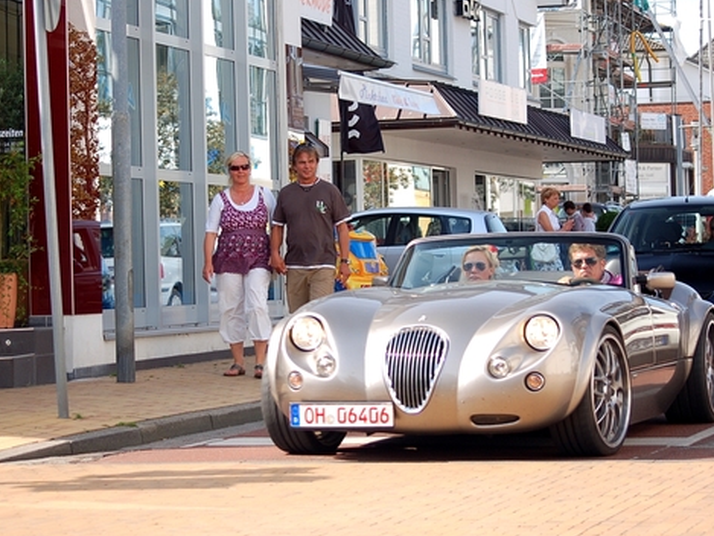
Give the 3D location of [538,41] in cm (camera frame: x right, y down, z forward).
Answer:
(491, -612, 4193)

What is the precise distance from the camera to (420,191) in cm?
3206

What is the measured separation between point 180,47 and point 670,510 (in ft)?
36.4

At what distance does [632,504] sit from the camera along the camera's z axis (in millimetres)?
6515

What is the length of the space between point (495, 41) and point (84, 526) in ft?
103

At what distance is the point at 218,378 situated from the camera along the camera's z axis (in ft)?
45.5

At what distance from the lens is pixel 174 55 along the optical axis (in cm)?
1633

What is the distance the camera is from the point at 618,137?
5684cm

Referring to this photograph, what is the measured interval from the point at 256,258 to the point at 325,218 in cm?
70

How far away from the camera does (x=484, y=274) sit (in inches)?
376

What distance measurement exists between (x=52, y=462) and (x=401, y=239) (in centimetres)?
1141

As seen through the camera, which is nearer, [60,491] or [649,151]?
[60,491]

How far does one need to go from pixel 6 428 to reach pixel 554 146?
2599cm

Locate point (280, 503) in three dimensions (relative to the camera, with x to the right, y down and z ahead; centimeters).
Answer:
(-34, 106, 698)

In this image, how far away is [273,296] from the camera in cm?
1845

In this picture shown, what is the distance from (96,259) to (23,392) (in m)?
1.84

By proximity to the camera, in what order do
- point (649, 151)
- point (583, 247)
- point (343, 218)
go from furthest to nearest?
point (649, 151) → point (343, 218) → point (583, 247)

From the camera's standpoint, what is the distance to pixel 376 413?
811 cm

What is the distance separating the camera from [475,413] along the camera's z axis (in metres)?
8.02

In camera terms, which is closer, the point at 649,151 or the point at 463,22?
the point at 463,22

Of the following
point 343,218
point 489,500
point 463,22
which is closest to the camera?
point 489,500

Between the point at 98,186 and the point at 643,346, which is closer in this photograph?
the point at 643,346

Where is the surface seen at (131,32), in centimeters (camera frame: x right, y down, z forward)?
(-226, -236, 1552)
